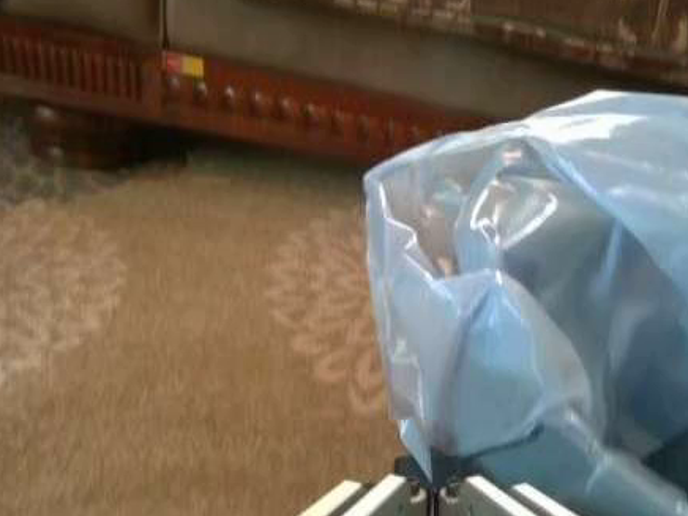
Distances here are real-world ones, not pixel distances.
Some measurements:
Tell me how far it is between the point at (382, 84) and the point at (183, 73).
11.3 in
Tell me how far it is between the point at (624, 79) and the point at (174, 212).
27.8 in
Tell me how far it is between the point at (104, 404) and the point at (272, 44).
17.5 in
Distance of the point at (624, 79) from the lens?
30.4 in
What's the range from the camera to the point at (112, 90)?
30.9 in
